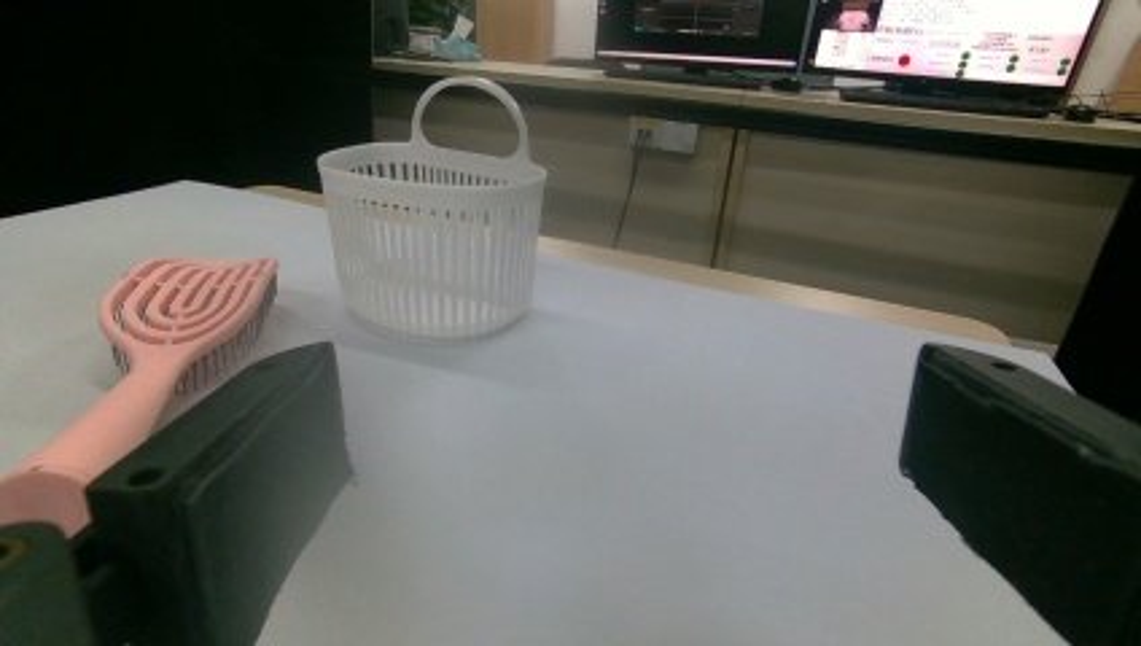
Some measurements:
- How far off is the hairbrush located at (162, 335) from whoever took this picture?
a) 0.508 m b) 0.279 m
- b
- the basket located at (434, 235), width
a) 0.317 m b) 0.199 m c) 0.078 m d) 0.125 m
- d
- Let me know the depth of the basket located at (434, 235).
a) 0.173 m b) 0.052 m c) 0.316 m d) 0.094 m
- c
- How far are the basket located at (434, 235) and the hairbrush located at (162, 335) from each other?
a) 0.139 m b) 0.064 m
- a
